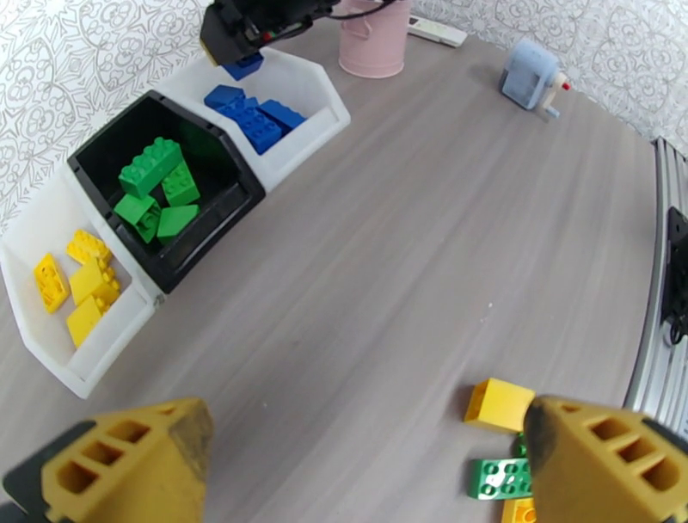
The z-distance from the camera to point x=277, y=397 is 241 mm.
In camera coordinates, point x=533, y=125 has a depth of 414 mm.
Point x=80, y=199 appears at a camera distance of 228 mm.
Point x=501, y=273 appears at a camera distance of 301 mm.
